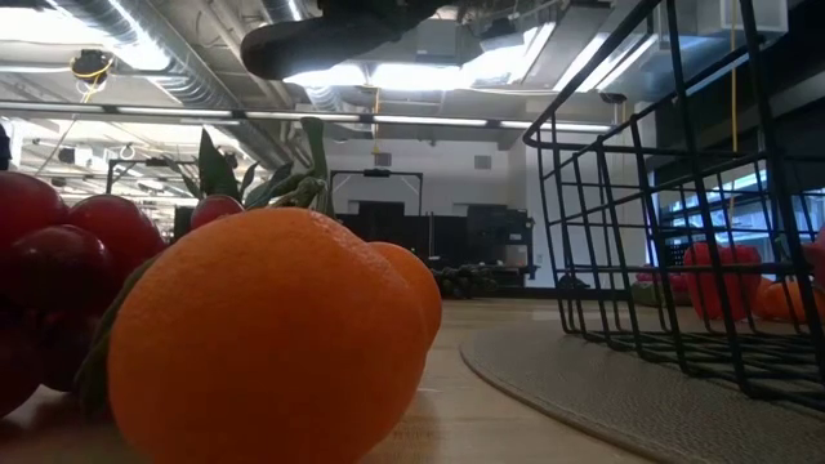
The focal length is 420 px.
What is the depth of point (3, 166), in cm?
40.1
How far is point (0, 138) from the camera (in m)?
0.395
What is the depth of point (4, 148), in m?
0.398
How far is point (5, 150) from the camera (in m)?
0.399
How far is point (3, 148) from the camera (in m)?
0.397
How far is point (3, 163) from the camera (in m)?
0.400
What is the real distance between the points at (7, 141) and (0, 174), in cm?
3.3
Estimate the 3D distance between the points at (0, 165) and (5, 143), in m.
0.021
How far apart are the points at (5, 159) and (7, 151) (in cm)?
0.9
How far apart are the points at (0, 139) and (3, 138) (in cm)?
0.3
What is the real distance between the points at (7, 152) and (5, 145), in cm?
0.8
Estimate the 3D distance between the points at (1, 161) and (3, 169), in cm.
0.7
